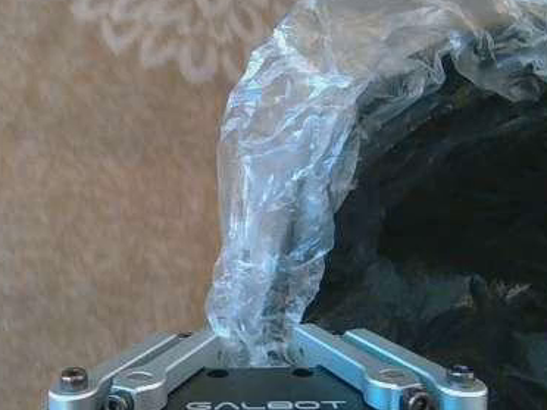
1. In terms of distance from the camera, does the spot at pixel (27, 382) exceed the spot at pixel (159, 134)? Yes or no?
no
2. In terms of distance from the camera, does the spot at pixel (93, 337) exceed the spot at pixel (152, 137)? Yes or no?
no
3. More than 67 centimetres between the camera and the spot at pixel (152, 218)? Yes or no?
no
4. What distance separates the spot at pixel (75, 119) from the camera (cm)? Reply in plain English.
Roughly 51.5 centimetres.
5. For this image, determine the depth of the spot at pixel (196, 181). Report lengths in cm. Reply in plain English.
About 51.9 centimetres.
